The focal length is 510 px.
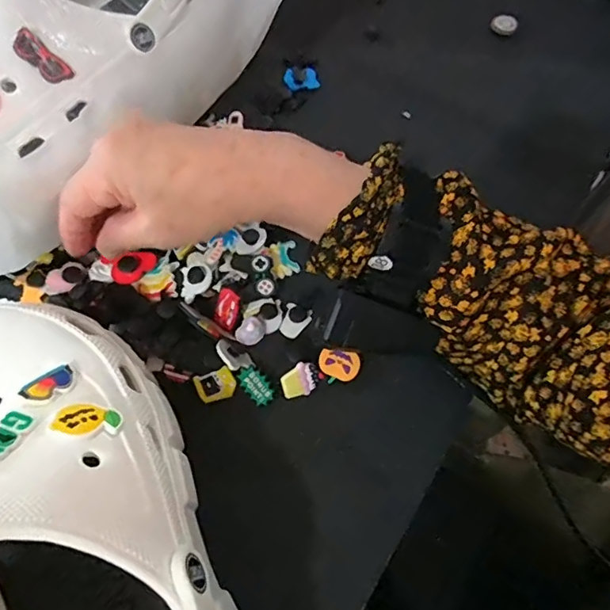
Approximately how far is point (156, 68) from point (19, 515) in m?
0.27

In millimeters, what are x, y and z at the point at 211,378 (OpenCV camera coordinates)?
(-56, 44, 304)

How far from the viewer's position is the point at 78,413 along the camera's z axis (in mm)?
219

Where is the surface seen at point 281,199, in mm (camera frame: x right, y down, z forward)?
(-12, -53, 251)

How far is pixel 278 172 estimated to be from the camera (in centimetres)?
24.6

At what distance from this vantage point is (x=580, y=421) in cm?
25.9

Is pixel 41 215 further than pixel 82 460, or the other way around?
pixel 41 215

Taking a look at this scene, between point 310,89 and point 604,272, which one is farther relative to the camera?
point 310,89

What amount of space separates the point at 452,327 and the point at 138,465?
6.99 inches

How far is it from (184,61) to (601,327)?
303mm

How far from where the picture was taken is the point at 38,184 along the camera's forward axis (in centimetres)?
29.6

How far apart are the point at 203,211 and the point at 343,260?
7.5 cm

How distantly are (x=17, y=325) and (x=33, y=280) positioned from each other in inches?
4.20

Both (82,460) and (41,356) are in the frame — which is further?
(41,356)

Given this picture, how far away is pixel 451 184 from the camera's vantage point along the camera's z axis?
0.28 metres

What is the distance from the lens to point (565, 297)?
26.9 cm

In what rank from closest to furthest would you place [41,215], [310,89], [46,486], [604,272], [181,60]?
[46,486] → [604,272] → [41,215] → [181,60] → [310,89]

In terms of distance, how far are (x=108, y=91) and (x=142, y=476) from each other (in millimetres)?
228

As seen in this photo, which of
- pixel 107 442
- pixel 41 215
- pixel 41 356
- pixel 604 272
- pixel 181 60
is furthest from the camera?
pixel 181 60

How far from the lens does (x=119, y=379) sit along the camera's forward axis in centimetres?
24.6

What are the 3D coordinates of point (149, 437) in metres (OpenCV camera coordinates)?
(-0.072, 0.062, 0.235)

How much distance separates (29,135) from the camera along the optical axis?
0.961 feet

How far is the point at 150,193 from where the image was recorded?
9.60 inches
